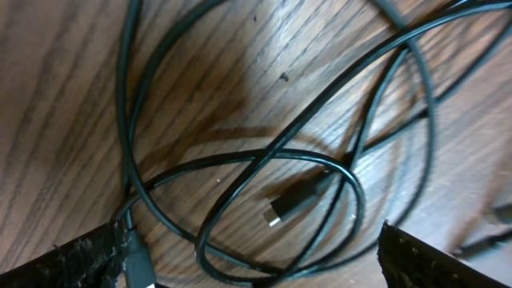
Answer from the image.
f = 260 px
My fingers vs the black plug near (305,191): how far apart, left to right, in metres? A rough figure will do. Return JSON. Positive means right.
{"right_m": 0.03}
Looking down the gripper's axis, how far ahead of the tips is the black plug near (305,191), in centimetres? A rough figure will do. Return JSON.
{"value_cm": 4}
